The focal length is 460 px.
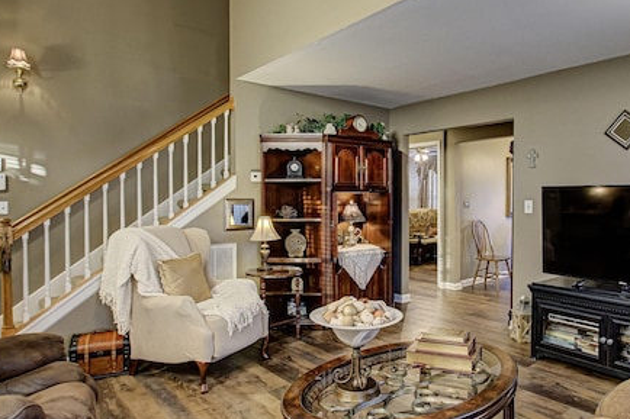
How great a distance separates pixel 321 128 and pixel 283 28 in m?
1.06

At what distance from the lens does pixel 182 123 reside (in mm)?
4683

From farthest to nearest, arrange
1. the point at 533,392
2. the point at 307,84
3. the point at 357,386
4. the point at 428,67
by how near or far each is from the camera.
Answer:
the point at 307,84 > the point at 428,67 > the point at 533,392 > the point at 357,386

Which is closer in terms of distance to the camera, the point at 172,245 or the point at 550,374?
the point at 550,374

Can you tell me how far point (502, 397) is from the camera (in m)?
1.65

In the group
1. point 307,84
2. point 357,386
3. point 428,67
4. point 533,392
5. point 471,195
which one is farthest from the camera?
point 471,195

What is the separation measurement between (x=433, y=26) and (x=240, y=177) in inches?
90.4

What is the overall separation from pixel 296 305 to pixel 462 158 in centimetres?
369

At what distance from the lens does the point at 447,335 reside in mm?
1985

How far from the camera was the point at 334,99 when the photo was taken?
528cm

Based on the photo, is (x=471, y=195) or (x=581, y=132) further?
(x=471, y=195)

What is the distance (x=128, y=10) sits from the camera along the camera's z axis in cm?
496

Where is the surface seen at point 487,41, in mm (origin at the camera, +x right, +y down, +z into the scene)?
(1251, -1212, 3265)

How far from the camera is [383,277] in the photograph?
16.2 feet

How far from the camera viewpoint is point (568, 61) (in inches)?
142

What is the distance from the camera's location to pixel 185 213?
14.0ft

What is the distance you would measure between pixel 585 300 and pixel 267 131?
130 inches

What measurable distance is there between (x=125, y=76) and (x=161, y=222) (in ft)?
5.41

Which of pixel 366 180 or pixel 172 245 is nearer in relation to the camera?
pixel 172 245

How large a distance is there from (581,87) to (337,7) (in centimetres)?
217

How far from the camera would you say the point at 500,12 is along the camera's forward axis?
2777mm

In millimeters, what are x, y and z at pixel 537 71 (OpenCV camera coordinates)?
(1970, -1214, 3906)

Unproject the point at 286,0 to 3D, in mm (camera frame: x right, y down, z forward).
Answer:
(-202, -1672, 3883)
